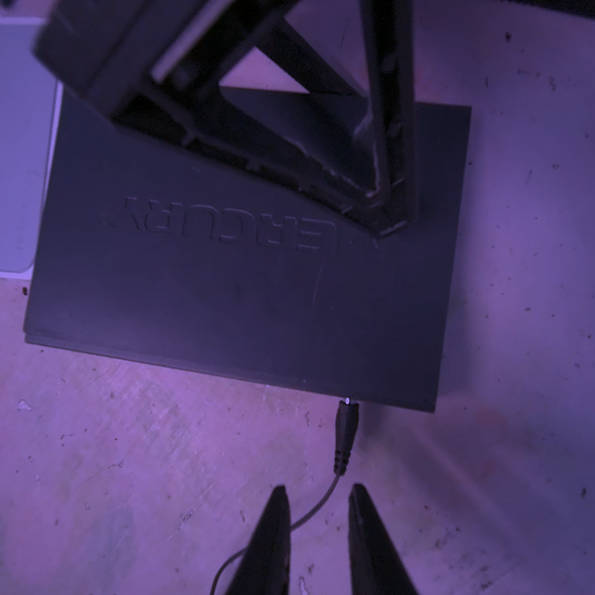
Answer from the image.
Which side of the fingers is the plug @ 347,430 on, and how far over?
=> Right by 1.5 centimeters.
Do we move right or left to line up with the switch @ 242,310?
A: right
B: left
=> B
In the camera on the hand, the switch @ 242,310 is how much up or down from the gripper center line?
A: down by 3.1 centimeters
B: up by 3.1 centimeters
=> B
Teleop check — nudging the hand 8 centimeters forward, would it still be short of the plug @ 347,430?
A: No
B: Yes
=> A
